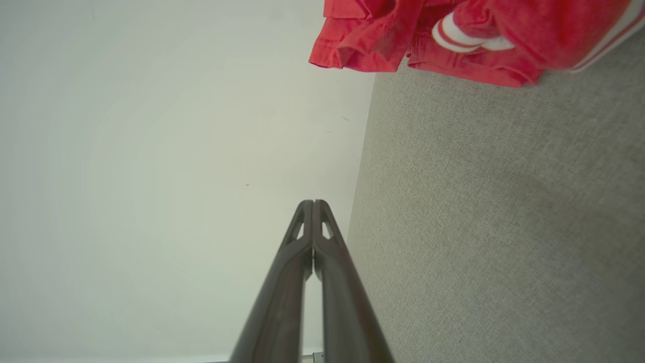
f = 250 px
**Question:** Tell me the distance from the camera to the point at x=167, y=256.
A: 190 millimetres B: 1355 millimetres C: 704 millimetres D: 366 millimetres
**Answer:** C: 704 millimetres

**Question:** What's the distance from my viewpoint to the point at x=249, y=150?
A: 576 millimetres B: 281 millimetres
**Answer:** A: 576 millimetres

**Question:** Which sits closer to the camera, the point at x=396, y=159 or the point at x=469, y=255, in this frame?
A: the point at x=469, y=255 B: the point at x=396, y=159
**Answer:** A: the point at x=469, y=255

**Question:** i need the depth for the point at x=466, y=316
A: 101 millimetres B: 160 millimetres C: 63 millimetres D: 40 millimetres
**Answer:** B: 160 millimetres

**Question:** How far is the point at x=396, y=159 to the point at x=466, y=316?
A: 252 millimetres B: 152 millimetres C: 694 millimetres D: 418 millimetres
**Answer:** B: 152 millimetres

**Question:** How far off is the point at x=188, y=13 from whoever took this picture?
A: 434 millimetres B: 270 millimetres
**Answer:** A: 434 millimetres

